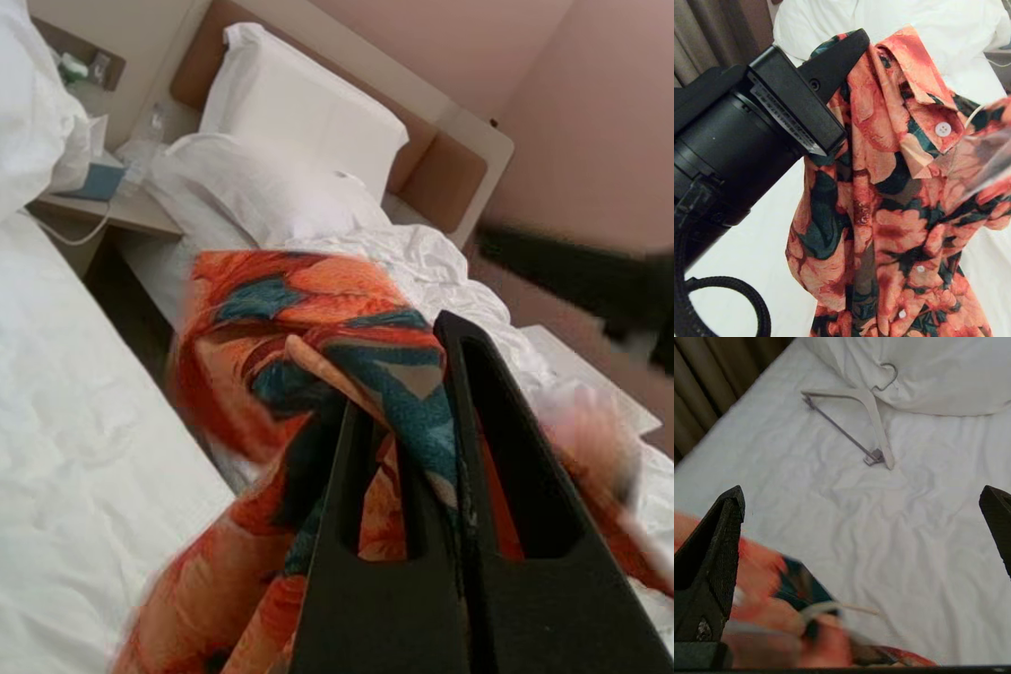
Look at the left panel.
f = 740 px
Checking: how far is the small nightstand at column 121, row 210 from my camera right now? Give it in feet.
About 6 ft from the camera.
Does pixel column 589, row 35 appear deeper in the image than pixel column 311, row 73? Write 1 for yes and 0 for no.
1
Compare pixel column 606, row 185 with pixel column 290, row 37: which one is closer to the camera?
Pixel column 290, row 37 is nearer the lens.
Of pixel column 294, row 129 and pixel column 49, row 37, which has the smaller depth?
Pixel column 49, row 37, I think.
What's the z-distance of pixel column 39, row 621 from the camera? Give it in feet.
Pixel column 39, row 621 sits about 2 ft away.
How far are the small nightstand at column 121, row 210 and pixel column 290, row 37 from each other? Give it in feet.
approx 3 ft
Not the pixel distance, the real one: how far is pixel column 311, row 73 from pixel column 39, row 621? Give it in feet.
approx 6 ft
